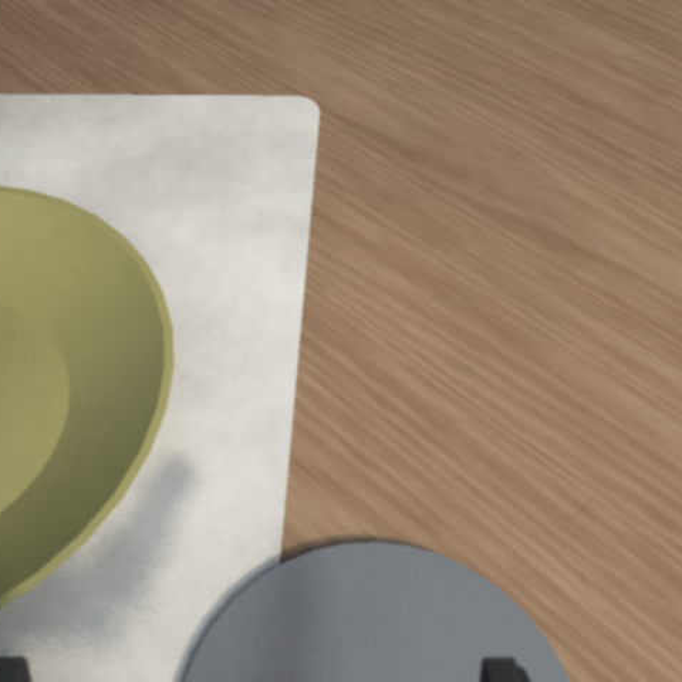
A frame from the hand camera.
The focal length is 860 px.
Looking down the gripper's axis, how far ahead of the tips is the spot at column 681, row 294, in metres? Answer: 0.175 metres along the approach axis.
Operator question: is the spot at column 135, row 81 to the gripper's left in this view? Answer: Yes.
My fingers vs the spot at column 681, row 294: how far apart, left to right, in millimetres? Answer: 141 millimetres right to line up with the spot at column 681, row 294.
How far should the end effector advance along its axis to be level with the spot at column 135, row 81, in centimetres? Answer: 29.9 centimetres ahead.
